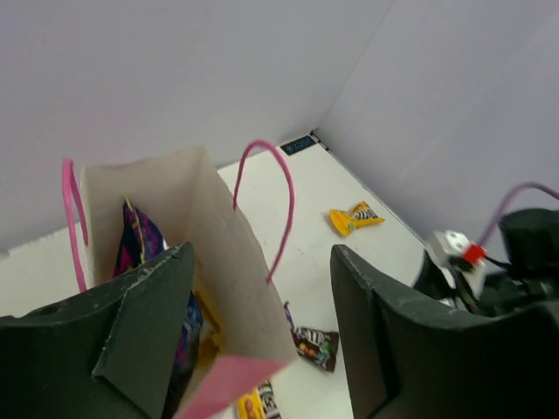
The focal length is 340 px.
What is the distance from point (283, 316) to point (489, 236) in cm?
63.8

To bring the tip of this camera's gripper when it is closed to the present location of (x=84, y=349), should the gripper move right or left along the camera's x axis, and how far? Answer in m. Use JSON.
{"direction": "left", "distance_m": 0.032}

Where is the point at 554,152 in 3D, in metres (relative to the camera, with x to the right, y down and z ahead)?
(0.492, -0.106, 0.593)

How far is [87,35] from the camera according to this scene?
32.5 centimetres

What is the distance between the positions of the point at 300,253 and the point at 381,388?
55.5 centimetres

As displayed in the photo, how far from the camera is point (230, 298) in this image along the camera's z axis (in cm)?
36.9

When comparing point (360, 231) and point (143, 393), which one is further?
point (360, 231)

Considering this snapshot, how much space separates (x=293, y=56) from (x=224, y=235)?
0.385 m

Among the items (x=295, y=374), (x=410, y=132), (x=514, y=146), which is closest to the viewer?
(x=295, y=374)

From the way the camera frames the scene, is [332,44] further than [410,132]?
No

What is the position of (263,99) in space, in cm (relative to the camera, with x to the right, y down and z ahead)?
(-1.7, -20.4, 61.8)

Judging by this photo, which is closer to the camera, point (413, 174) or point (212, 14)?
point (212, 14)

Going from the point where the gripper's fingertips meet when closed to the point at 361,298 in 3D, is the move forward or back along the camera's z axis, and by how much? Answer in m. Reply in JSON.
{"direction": "back", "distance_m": 0.052}

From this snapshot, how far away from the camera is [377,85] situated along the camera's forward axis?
0.748 metres

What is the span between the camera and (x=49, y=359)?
57mm

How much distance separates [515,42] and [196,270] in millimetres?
633

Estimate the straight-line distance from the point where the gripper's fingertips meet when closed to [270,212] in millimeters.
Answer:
518

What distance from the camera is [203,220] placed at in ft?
1.213

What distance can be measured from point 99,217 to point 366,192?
2.051 feet

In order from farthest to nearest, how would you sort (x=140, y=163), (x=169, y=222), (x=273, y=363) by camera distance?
(x=169, y=222) → (x=140, y=163) → (x=273, y=363)

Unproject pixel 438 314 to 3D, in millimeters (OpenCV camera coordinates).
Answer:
(35, 22, 72)

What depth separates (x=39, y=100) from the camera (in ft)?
1.125

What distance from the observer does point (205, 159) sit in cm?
33.3

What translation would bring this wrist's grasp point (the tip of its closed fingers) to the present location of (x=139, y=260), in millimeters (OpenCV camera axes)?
(-118, 27, 165)

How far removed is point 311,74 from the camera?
665 mm

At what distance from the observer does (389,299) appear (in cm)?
8.4

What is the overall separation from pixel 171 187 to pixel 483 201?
2.111ft
